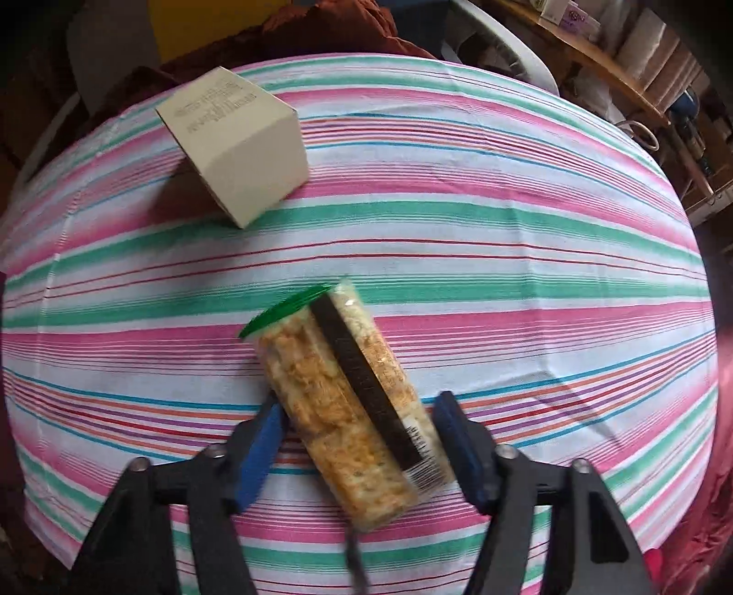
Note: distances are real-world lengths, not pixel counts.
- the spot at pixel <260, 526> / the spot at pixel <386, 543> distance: 6.2 cm
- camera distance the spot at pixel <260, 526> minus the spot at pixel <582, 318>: -2.7 cm
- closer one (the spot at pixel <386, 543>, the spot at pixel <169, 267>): the spot at pixel <386, 543>
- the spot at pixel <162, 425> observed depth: 11.1 cm
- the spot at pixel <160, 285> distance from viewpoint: 12.7 cm
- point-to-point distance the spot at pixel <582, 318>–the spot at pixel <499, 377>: 7.2 cm
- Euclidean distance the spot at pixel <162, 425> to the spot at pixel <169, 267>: 8.6 cm
